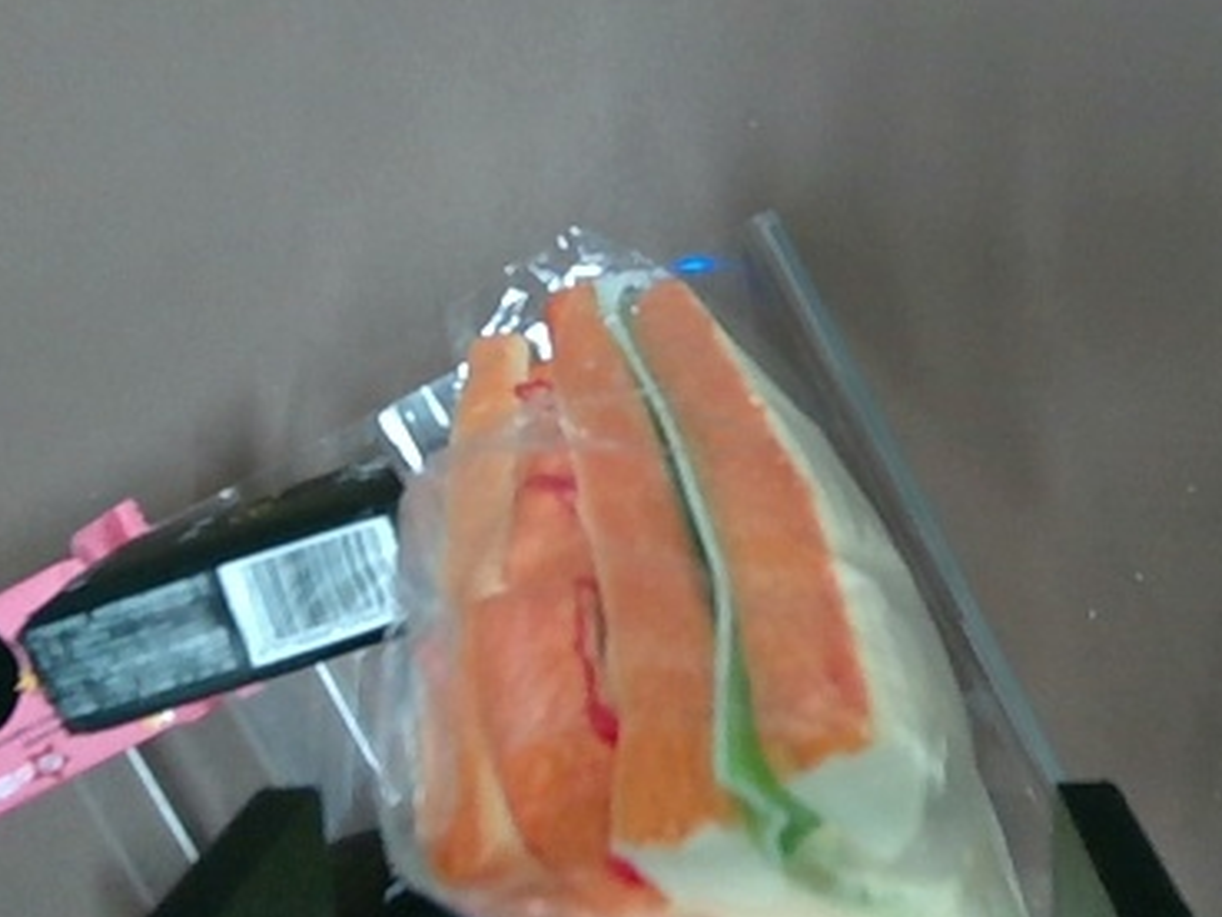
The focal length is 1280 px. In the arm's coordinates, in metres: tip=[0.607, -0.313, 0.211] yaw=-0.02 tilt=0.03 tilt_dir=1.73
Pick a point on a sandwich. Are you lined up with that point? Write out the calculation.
Sandwich: pixel (685, 722)
Spot straight below the gripper: (701, 800)
Offset right in the picture ≈ 0.002 m
Offset up in the picture ≈ 0.020 m
Picture right, in the arm's axes = (cos(yaw), sin(yaw)) = (cos(-0.02), sin(-0.02)) = (1.000, -0.020)
Picture up, in the arm's axes = (-sin(yaw), cos(yaw)) = (0.020, 1.000)
Move = offset right × picture right + offset up × picture up = 0.002 × (1.000, -0.020) + 0.020 × (0.020, 1.000) = (0.002, 0.020) m
Goal = tip + move = (0.607, -0.313) + (0.002, 0.020) = (0.609, -0.293) m
Length of the move = √(0.002² + 0.020²) = 0.02010 m
Lined up (within 0.02 m)? 0.02010 ≥ 0.02, so no
